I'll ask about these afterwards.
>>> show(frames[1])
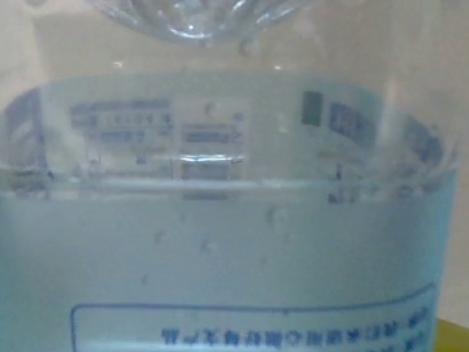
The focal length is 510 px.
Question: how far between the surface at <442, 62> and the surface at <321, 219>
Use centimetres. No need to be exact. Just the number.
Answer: 11

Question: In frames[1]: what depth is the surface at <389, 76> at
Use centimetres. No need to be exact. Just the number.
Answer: 14

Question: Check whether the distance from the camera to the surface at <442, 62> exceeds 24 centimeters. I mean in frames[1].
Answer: no

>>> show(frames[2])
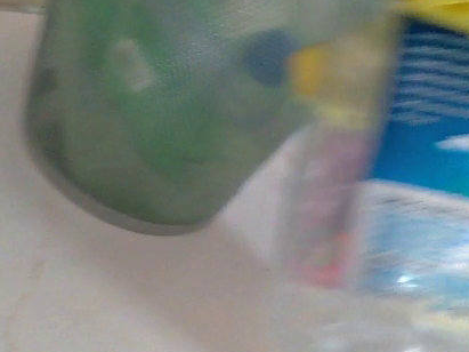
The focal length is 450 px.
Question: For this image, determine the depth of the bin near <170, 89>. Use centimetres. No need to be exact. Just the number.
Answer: 27

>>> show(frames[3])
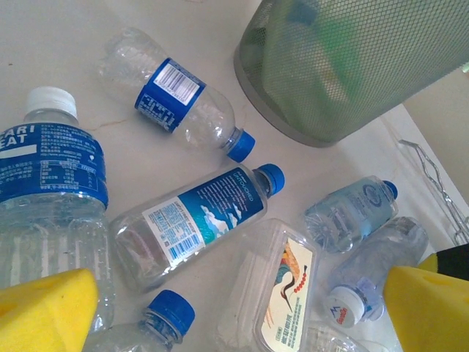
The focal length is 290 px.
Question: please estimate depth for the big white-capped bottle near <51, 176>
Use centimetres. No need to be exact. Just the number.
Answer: 16

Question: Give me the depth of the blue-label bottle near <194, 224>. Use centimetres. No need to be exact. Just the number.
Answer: 20

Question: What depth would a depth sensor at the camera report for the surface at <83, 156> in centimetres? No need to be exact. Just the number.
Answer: 17

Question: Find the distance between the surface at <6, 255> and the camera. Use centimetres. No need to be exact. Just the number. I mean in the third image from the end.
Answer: 5

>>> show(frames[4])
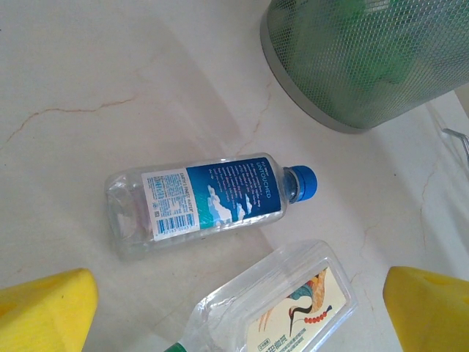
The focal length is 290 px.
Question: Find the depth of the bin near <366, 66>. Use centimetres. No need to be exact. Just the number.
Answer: 26

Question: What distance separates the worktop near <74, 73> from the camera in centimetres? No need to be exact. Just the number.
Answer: 22

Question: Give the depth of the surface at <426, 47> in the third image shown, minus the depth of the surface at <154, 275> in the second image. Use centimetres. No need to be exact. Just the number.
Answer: -9

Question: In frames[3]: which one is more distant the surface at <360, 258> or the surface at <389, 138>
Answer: surface at <389, 138>

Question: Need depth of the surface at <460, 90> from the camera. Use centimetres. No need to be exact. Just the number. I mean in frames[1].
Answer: 14

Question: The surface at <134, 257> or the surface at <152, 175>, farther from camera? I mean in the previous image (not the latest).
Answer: surface at <152, 175>

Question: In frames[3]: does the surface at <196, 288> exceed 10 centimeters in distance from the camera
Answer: yes

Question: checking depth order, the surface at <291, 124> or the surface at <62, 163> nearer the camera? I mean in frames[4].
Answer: surface at <62, 163>

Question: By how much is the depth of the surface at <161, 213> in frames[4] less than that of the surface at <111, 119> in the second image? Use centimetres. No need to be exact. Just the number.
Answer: 13

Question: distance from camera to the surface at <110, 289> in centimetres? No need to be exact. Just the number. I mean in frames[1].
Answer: 5

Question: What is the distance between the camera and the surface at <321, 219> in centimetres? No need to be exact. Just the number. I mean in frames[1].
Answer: 5

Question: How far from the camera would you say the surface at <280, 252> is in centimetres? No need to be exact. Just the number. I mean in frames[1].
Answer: 5

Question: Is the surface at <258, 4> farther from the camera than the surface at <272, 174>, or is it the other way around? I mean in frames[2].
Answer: surface at <272, 174>

